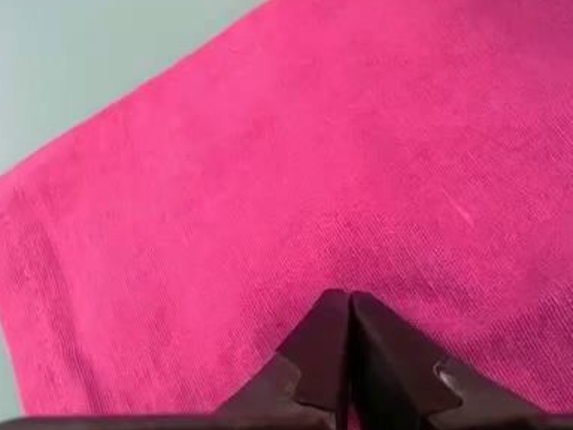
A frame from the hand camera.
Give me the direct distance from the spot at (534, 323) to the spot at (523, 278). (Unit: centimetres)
1.0 cm.

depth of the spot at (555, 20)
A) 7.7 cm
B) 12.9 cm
B

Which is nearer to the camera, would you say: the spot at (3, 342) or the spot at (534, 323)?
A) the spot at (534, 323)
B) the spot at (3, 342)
A

